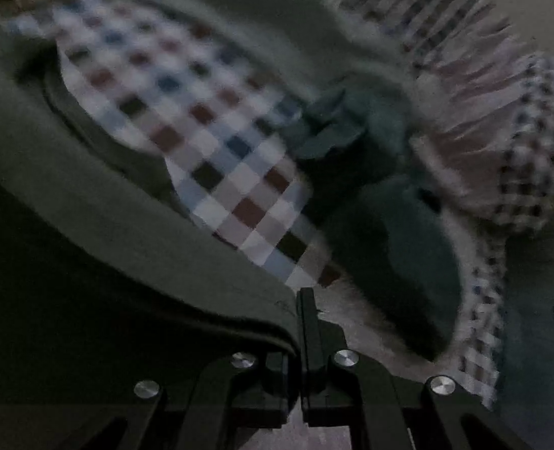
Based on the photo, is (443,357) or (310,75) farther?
(310,75)

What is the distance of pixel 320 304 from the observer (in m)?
0.272

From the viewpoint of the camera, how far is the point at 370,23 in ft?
1.550

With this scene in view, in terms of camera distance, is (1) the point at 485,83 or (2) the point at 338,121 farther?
(1) the point at 485,83

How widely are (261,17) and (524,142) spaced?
0.481 metres

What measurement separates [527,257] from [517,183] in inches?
7.04

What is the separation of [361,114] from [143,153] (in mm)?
217

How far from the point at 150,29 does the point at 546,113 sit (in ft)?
2.176

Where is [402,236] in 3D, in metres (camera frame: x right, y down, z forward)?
(0.114, 0.011, 0.268)

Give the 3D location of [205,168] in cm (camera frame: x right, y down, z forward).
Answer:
(-6.4, -5.0, 27.3)

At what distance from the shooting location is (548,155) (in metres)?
0.387

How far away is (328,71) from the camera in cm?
38.4

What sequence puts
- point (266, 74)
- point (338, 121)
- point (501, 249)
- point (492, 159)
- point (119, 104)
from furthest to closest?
point (501, 249) → point (492, 159) → point (266, 74) → point (338, 121) → point (119, 104)

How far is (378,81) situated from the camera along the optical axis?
0.360 meters

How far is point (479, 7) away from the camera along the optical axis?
509mm

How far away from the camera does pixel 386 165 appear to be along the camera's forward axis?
285 millimetres

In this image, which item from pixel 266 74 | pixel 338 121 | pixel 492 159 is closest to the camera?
pixel 338 121

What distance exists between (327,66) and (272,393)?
411mm

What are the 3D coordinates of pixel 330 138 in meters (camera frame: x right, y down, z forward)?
(0.051, -0.082, 0.286)

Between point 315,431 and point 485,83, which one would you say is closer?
point 315,431

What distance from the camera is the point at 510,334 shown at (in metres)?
0.394

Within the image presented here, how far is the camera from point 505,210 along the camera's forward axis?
45.0 cm

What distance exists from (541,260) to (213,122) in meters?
0.644
